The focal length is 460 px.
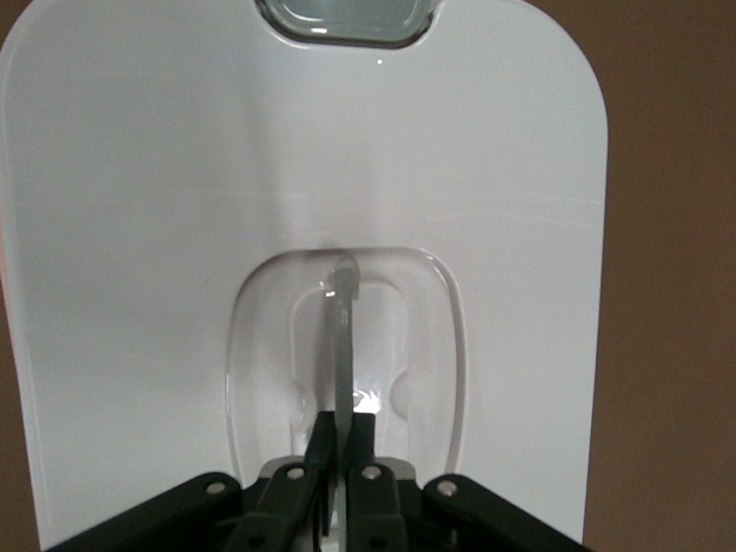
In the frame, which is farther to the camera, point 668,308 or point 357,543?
point 668,308

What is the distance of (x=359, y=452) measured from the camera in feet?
0.433

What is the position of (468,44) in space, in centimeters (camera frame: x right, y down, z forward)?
(4.0, -9.2, 18.1)

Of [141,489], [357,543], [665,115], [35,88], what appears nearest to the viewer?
[357,543]

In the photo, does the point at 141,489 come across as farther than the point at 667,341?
No

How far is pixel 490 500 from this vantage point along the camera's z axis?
0.104 metres

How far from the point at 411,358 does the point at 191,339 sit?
0.089 meters

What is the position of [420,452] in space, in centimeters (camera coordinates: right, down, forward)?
(2.4, 7.9, 20.1)

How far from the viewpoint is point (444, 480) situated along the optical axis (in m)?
0.111

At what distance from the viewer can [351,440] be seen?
5.53 inches

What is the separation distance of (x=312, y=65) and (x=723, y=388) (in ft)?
1.519

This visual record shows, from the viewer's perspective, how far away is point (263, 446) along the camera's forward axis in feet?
0.611

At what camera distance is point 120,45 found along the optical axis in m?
0.164

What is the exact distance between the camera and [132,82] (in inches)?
6.53

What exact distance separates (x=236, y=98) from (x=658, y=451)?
1.486 ft

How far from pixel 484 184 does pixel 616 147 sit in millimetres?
248

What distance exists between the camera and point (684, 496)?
41.6cm
